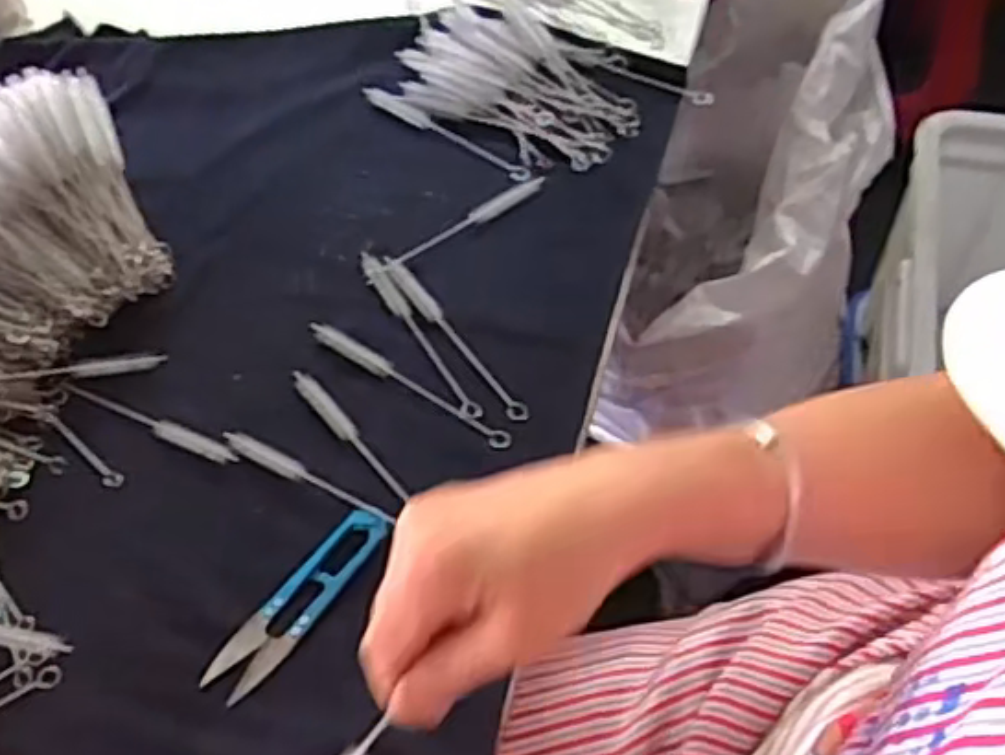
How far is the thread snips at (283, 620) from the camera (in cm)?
54.2
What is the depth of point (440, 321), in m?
0.63
